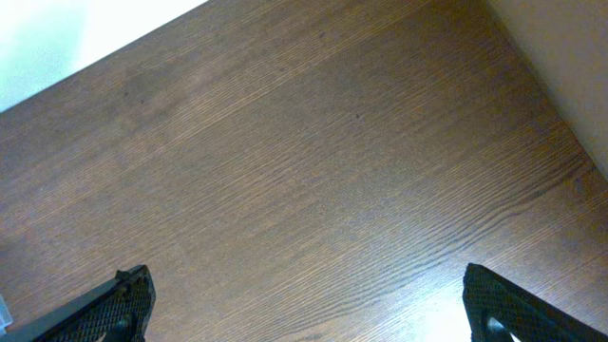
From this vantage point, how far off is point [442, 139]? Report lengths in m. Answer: 0.361
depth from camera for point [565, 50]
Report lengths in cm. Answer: 32.5
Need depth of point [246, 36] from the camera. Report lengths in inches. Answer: 15.2
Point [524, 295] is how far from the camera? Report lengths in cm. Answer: 7.2
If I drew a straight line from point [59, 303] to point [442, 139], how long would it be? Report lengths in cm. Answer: 48.3
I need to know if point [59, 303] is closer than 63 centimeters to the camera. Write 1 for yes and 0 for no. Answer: 1
